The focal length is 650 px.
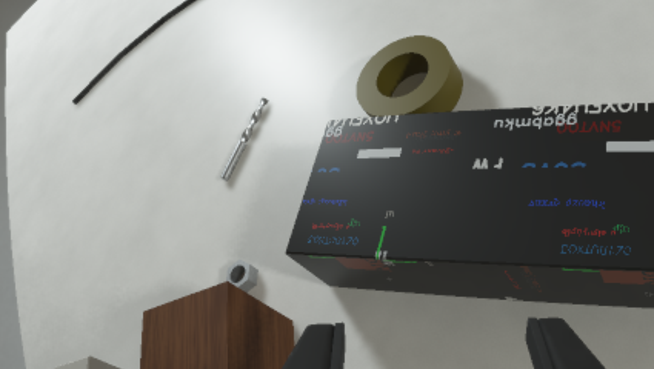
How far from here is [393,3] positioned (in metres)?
0.424

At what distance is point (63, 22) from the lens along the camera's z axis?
74.0 centimetres

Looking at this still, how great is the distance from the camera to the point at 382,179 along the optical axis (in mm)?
294

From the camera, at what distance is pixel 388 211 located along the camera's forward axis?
283 millimetres

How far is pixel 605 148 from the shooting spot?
242mm

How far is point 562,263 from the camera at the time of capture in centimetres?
22.8

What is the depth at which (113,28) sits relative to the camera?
644 mm

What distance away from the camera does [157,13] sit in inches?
23.75

